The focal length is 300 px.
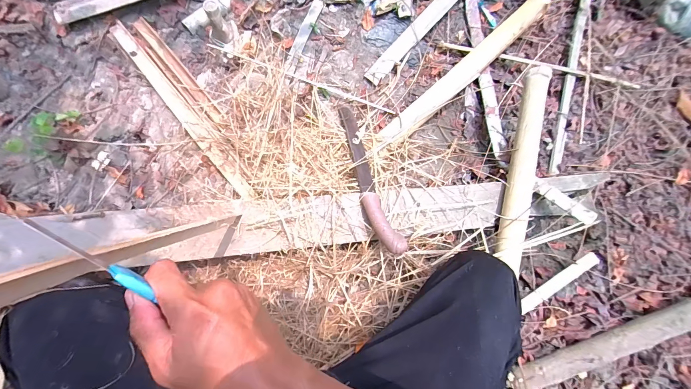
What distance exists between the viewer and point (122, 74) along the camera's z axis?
790 mm

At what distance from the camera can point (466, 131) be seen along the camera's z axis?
0.769 meters

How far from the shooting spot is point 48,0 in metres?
0.816

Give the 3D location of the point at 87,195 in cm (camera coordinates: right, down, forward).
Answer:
(-62.8, 0.1, 72.6)

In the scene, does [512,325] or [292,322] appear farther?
[292,322]

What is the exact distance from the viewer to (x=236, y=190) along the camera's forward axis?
68.4 centimetres

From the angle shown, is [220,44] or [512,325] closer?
[512,325]

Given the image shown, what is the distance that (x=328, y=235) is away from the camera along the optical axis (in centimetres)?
58.0

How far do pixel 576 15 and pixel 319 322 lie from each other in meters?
1.078

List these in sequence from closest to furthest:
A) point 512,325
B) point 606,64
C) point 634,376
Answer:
point 512,325
point 634,376
point 606,64

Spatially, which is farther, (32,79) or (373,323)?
(32,79)

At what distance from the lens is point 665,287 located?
0.644 meters

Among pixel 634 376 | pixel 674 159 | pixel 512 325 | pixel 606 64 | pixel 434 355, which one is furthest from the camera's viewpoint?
pixel 606 64

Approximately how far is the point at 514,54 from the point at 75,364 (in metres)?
1.090

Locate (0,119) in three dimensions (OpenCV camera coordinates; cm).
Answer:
(-87.9, -19.2, 75.8)

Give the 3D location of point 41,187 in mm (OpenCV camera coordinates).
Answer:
(-752, -16, 736)

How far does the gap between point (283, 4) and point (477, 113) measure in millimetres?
621

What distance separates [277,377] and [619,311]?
2.483ft

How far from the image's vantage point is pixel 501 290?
0.454 metres

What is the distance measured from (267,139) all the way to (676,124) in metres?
1.079

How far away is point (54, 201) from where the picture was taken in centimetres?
72.2

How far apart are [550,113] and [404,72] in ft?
1.285

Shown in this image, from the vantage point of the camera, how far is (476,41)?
81.1 cm
